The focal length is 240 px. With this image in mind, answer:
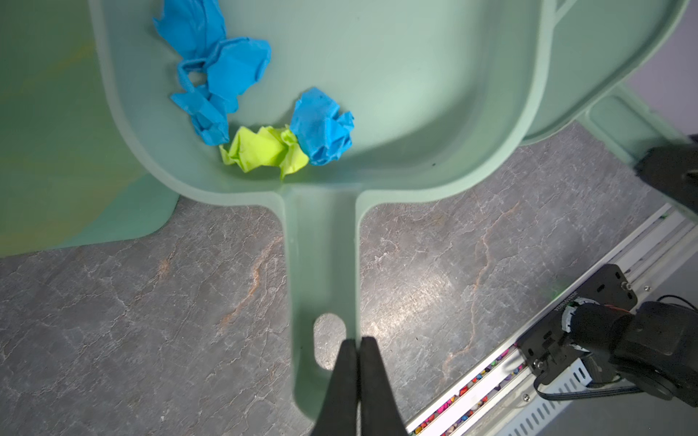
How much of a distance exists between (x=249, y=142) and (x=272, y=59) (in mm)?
35

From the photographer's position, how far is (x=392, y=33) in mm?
100

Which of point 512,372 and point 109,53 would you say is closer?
point 109,53

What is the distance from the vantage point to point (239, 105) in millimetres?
109

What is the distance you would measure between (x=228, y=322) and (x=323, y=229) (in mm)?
300

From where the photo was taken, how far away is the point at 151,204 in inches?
9.95

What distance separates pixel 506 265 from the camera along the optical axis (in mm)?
363

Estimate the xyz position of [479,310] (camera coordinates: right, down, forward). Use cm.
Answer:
(18.3, 13.0, 35.6)

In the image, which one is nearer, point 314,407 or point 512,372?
point 314,407

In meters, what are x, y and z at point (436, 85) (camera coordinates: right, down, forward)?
(0.034, -0.050, 0.102)

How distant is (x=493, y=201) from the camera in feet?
1.198

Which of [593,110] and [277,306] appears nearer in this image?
[593,110]

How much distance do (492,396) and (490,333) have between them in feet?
0.286

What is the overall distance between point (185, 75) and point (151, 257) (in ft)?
0.980

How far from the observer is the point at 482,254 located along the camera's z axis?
14.18 inches

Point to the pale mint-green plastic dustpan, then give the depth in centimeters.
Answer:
(415, 75), 10.2 centimeters

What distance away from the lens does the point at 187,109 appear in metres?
0.103

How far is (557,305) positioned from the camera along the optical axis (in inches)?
14.55
